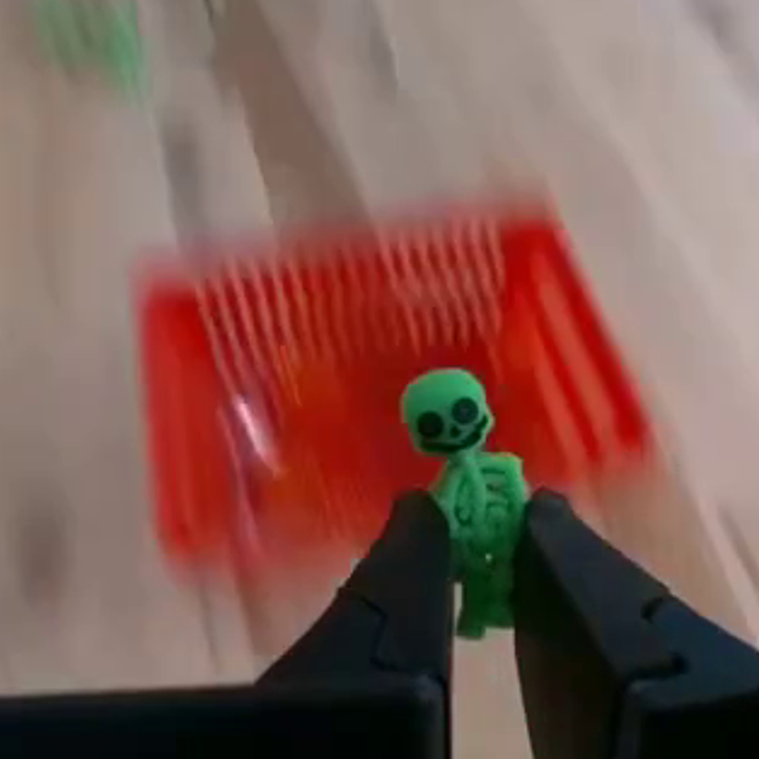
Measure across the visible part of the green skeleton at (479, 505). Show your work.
Actual size ≈ 3.5 cm
Edge pixels: (445, 371), (510, 627)
Size in pixels = √((510 - 445)² + (627 - 371)²) = 264 px
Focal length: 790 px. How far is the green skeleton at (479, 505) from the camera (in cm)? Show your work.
Distance from the camera = focal length × actual size / size in pixels = 790 × 3.5 / 264 = 10.5 cm
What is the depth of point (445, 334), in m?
0.321
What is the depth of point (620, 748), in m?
0.058
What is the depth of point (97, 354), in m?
0.324
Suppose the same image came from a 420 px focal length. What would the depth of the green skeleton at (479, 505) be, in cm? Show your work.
Distance from the camera = focal length × actual size / size in pixels = 420 × 3.5 / 264 = 5.6 cm
